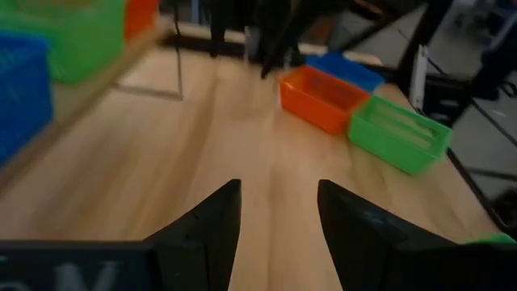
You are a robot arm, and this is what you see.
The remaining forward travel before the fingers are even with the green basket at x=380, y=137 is thirteen inches.
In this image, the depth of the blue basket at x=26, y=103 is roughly seven inches.
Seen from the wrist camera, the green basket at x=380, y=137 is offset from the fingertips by eight inches to the right.
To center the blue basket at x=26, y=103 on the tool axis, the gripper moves seven inches to the left and one inch up.
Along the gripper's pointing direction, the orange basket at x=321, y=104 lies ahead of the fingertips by fifteen inches.
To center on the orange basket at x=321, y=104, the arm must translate right.
